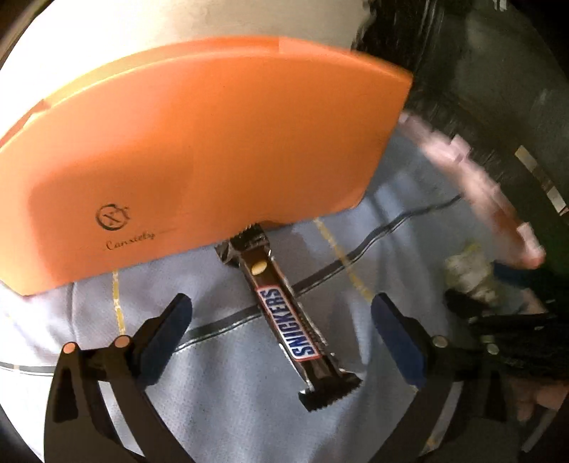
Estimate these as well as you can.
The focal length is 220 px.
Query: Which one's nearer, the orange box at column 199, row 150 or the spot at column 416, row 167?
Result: the orange box at column 199, row 150
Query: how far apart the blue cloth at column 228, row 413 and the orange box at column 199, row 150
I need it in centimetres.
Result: 11.6 centimetres
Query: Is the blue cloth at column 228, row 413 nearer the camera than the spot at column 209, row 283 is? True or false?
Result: true
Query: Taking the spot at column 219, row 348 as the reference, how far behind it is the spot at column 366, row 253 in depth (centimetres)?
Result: 4.1 centimetres
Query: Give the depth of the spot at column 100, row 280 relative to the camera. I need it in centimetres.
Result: 10.3 centimetres
